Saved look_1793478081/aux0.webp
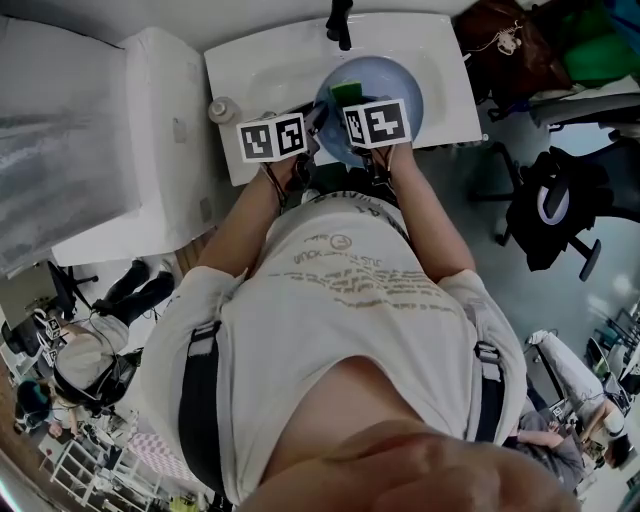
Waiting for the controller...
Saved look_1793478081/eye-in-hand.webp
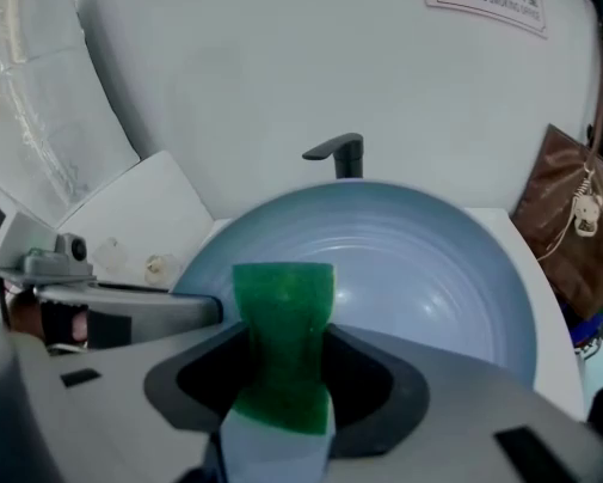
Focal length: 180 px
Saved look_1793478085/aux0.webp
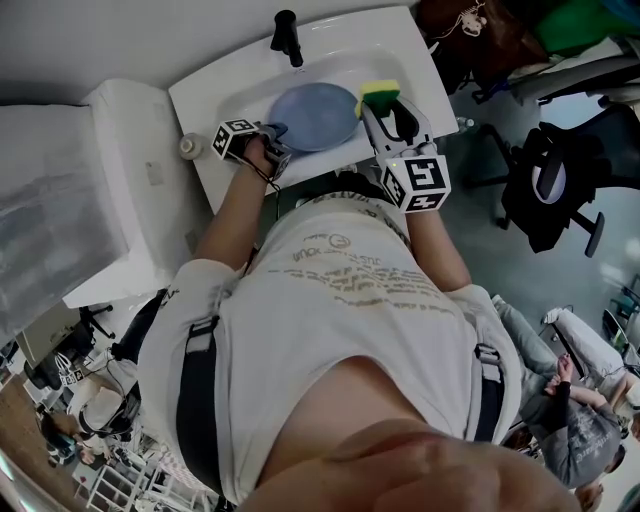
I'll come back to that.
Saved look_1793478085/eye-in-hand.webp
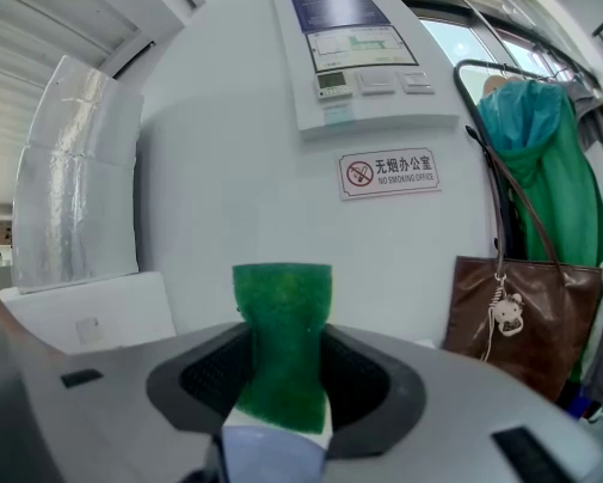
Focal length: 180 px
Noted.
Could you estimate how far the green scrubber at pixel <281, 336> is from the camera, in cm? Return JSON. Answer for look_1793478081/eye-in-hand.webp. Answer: {"answer_cm": 9.4}
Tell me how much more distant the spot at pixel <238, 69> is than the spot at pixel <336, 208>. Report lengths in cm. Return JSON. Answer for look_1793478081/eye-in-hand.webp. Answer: {"answer_cm": 12.3}
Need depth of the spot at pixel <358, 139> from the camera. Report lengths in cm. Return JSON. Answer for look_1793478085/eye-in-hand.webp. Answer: {"answer_cm": 41.7}
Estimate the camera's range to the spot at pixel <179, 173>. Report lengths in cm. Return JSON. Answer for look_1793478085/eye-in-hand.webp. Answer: {"answer_cm": 49.7}
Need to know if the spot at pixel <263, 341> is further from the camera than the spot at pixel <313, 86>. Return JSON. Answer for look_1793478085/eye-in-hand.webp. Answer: {"answer": false}
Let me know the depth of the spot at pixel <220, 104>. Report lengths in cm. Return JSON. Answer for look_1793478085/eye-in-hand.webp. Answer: {"answer_cm": 47.3}
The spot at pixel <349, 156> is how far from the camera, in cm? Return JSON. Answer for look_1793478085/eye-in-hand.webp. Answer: {"answer_cm": 42.2}
